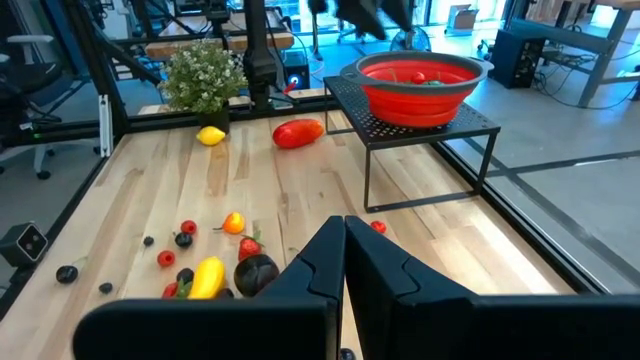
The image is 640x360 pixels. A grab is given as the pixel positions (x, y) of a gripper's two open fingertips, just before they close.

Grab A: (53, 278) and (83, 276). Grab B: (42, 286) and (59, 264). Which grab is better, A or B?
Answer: A

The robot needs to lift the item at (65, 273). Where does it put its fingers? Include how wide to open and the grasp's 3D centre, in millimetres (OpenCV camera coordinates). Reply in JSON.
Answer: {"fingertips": [[51, 288], [86, 267]], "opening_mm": 45, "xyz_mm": [-346, 137, 450]}

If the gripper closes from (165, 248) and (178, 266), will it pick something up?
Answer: No

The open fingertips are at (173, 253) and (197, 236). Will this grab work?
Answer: Yes

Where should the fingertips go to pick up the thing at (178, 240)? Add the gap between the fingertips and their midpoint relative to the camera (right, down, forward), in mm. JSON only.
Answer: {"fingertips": [[170, 249], [199, 237]], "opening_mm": 44, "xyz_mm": [-203, 97, 499]}

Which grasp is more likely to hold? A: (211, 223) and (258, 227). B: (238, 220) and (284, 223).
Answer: A

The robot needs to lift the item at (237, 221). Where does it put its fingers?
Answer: [[220, 231], [247, 223]]

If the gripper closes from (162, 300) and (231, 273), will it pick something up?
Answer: Yes

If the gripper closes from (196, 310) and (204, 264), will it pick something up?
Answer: Yes

